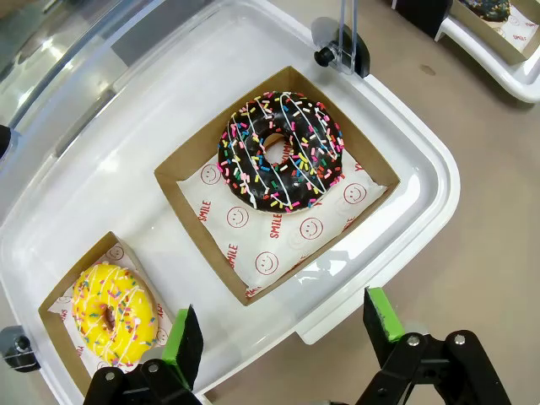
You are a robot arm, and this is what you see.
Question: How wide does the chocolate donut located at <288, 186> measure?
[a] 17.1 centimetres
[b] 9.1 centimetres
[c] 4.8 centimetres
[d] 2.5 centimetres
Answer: b

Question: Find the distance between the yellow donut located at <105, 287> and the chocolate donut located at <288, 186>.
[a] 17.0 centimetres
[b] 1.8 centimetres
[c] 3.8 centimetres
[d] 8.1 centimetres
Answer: a

